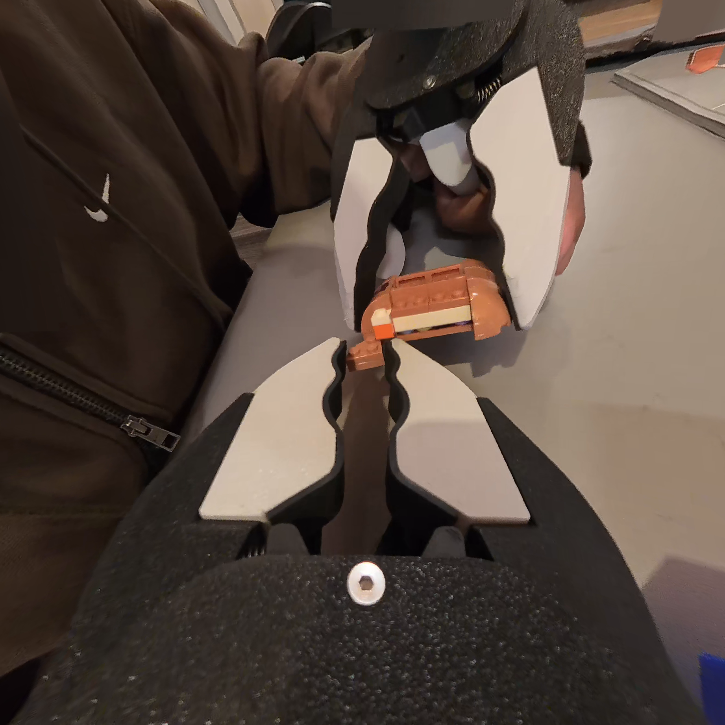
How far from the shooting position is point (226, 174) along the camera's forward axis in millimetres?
316

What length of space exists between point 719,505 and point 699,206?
0.16 m

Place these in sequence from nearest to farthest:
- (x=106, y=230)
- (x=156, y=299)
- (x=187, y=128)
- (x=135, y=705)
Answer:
1. (x=135, y=705)
2. (x=106, y=230)
3. (x=156, y=299)
4. (x=187, y=128)

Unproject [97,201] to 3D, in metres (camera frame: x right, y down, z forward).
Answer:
(-0.150, -0.090, 0.181)

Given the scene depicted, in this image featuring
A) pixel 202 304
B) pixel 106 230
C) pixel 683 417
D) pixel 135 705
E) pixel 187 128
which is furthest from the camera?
pixel 187 128

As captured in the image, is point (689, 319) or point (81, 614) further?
point (689, 319)

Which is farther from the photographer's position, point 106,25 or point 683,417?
point 106,25

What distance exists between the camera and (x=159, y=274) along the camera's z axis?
0.22m

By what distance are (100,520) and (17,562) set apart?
0.098ft

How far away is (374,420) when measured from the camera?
0.18 meters

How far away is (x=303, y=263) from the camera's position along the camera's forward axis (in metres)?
0.28

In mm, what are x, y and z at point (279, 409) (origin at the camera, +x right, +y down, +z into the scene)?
(-23, 13, 89)

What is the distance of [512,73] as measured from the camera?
11.9cm

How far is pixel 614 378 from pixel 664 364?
0.02 meters

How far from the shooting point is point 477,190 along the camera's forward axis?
17.2 centimetres

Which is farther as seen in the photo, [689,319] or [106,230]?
[106,230]

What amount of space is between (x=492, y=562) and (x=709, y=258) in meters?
0.20

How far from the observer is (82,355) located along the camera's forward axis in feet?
0.56

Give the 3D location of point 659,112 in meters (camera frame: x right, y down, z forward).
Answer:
(0.210, -0.176, 0.222)

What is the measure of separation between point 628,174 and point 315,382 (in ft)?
0.82

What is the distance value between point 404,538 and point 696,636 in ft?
0.32

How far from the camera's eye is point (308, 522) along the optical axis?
2.82 inches

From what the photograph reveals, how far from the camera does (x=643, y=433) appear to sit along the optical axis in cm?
13.2
